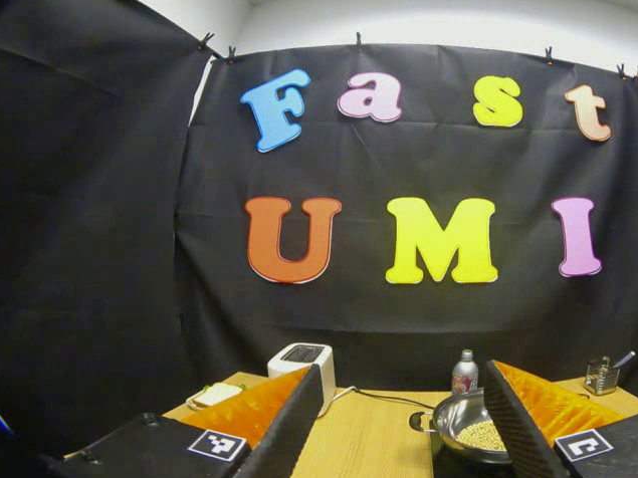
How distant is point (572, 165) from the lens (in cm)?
82.4

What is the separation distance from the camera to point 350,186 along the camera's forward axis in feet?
3.397

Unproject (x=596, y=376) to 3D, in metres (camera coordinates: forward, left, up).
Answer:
(0.509, -0.653, -0.416)

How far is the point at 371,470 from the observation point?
1.385 ft

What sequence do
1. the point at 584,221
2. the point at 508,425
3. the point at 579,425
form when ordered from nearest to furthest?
the point at 579,425, the point at 508,425, the point at 584,221

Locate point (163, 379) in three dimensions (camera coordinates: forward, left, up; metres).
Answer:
(0.861, 0.541, -0.493)

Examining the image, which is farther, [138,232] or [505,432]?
[138,232]

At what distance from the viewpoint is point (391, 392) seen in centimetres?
77.4

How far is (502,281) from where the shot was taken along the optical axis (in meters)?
0.854

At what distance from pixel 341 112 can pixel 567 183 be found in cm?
85.8

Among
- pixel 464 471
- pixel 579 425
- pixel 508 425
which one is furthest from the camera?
pixel 464 471

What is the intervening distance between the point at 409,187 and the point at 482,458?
2.918 ft

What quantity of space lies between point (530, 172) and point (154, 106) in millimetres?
1395

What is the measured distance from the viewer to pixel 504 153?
3.049 ft

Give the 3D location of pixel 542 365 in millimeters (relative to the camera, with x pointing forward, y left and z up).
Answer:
(753, -660, -469)

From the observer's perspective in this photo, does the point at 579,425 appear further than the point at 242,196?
No

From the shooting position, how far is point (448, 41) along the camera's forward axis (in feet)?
4.170

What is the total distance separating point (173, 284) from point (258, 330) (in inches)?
13.38

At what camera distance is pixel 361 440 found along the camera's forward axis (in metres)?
0.539

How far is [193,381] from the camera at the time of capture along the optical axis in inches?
37.43

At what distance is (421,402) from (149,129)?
129.3cm

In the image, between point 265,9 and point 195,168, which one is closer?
point 195,168

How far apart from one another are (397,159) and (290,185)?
0.372 metres
